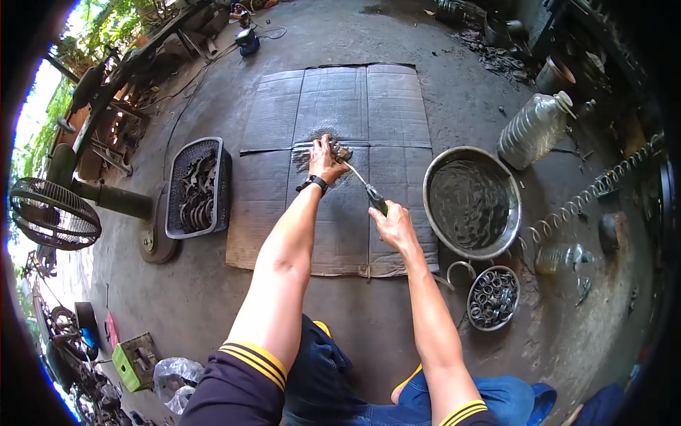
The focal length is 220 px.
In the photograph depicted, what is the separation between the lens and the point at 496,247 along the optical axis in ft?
1.648

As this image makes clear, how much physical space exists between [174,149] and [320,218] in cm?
77.9

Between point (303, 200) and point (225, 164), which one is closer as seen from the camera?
point (303, 200)

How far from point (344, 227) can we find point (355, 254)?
82mm

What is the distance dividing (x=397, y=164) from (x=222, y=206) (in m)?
0.557

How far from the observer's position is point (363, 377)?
1.696ft

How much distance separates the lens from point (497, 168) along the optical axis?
1.756ft

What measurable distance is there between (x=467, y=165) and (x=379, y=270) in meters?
0.400

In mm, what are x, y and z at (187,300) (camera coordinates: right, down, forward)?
(-581, 319, 613)

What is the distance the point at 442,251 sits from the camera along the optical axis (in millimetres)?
562

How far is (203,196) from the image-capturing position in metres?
0.668

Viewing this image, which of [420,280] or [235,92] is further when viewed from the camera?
[235,92]

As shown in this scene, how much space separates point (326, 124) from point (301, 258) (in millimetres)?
524

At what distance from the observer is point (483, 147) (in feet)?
2.010

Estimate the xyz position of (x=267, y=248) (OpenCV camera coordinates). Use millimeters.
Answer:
(-103, 46, 283)

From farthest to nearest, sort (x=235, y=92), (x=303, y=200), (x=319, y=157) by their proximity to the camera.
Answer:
(x=235, y=92)
(x=319, y=157)
(x=303, y=200)

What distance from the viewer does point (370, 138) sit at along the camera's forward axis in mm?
656

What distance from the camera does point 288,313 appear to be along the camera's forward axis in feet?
0.706

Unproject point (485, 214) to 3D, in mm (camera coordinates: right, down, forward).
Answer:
(416, 0, 537)

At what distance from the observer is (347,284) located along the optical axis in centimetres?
58.2

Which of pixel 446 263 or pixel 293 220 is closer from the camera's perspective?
pixel 293 220

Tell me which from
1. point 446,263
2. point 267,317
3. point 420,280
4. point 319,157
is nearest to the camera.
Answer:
point 267,317

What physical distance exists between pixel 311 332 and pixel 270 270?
9.9cm
